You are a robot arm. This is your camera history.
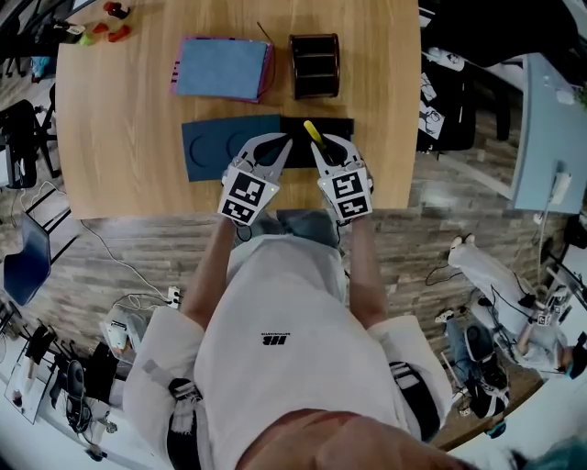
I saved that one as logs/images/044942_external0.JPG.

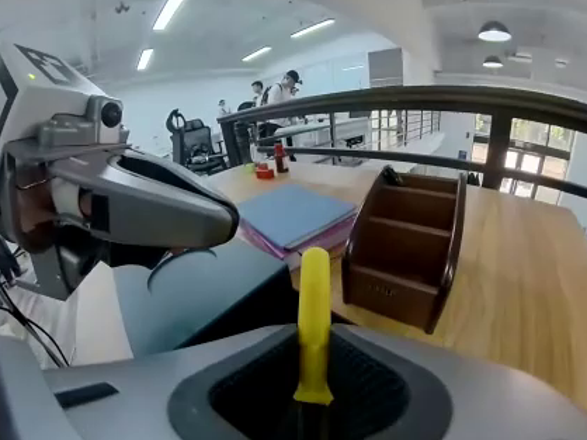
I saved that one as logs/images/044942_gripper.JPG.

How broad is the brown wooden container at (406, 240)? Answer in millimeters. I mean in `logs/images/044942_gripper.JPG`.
102mm.
